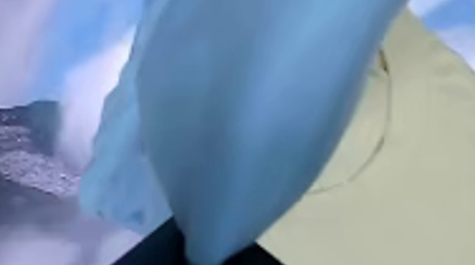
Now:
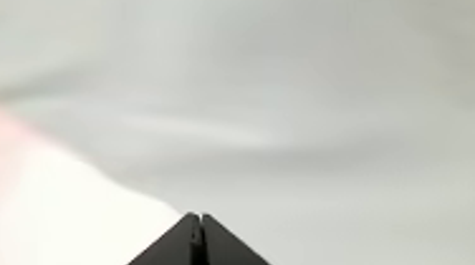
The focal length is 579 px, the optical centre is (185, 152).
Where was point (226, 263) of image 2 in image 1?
on the gripper
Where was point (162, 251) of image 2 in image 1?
on the gripper
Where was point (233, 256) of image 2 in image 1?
on the gripper
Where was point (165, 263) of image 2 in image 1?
on the gripper
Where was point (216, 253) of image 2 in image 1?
on the gripper
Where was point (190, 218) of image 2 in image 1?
on the gripper
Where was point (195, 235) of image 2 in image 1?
on the gripper
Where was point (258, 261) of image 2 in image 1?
on the gripper
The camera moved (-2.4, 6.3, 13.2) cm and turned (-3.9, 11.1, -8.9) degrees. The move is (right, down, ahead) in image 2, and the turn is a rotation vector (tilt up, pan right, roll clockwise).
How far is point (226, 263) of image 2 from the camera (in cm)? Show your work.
Same point in image 1: it moves with the camera, so can't triangulate
Estimated depth ≈ 12.7 cm
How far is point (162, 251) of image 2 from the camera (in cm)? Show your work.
Same point in image 1: it moves with the camera, so can't triangulate
Estimated depth ≈ 13.4 cm
